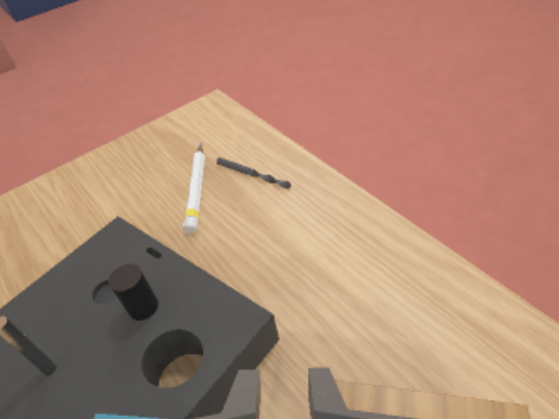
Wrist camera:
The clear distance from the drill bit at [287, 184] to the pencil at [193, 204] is 0.4in.
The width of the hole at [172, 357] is 1.4in.
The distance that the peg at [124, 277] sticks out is 1.3in.
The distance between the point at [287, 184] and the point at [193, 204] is 3.1in.
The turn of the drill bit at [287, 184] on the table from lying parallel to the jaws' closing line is 33 degrees.
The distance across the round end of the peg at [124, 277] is 0.7in.
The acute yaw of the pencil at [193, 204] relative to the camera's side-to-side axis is 88 degrees.
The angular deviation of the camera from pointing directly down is 44 degrees.
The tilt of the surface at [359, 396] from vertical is 90 degrees.
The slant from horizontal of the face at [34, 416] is 0 degrees.
